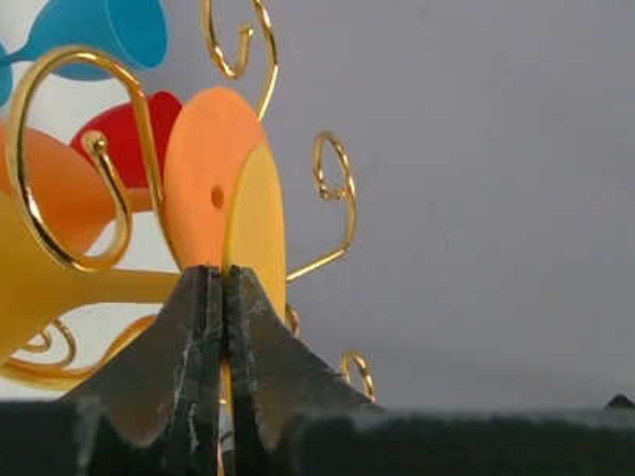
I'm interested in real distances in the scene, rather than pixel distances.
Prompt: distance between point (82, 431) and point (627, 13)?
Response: Roughly 78.0cm.

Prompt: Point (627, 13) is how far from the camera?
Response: Roughly 70.6cm.

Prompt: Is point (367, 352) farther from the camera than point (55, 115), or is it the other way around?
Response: Point (367, 352).

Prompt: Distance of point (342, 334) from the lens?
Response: Roughly 95.9cm.

